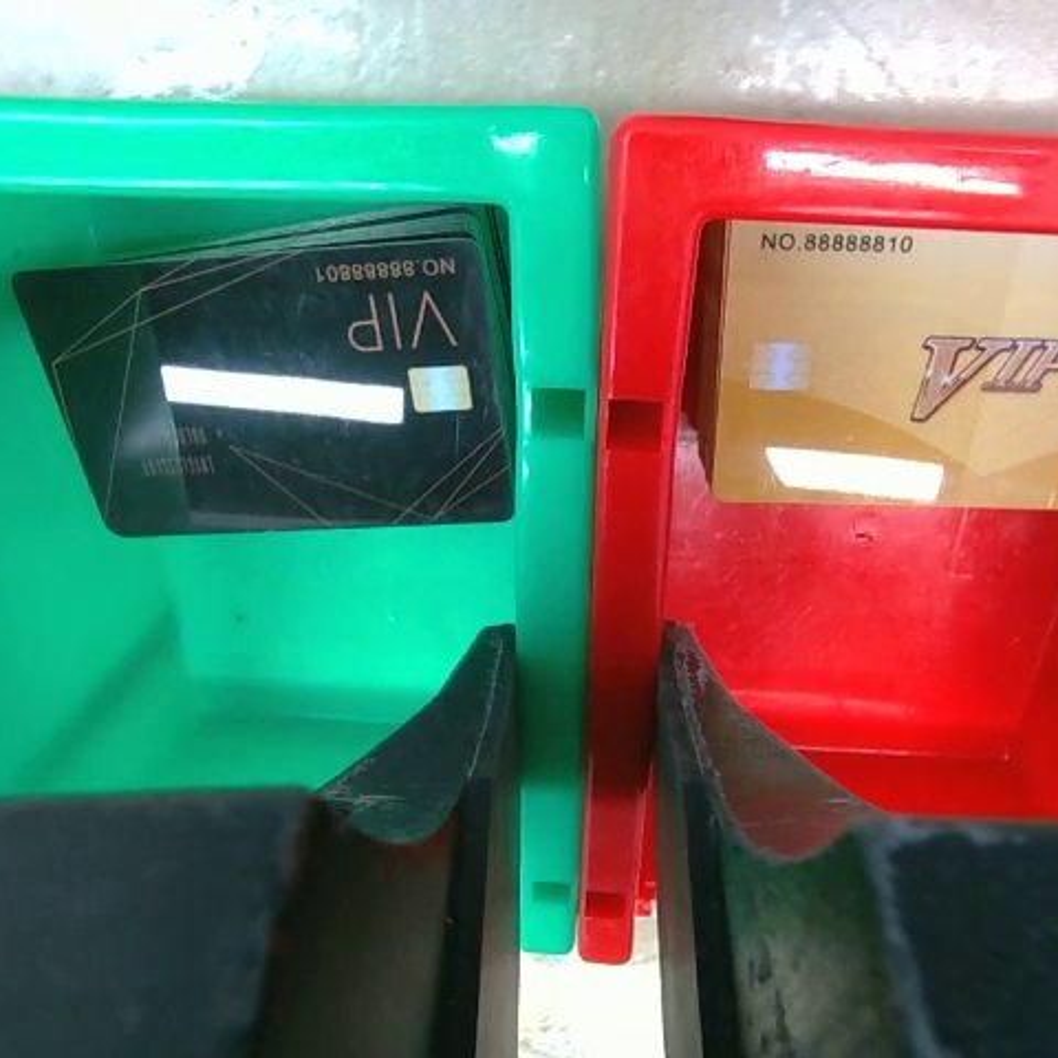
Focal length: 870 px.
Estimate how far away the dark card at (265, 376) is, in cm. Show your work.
Actual span: about 5.1 cm
Endpoints: (260, 250), (273, 528)
Span in the image = sqrt((273 - 260)^2 + (528 - 250)^2) = 278 px
Depth = focal length * actual span / span in the image = 870 * 5.1 / 278 = 16.0 cm
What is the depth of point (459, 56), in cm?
15.7
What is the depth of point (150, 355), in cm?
15.1
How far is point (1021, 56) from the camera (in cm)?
15.3
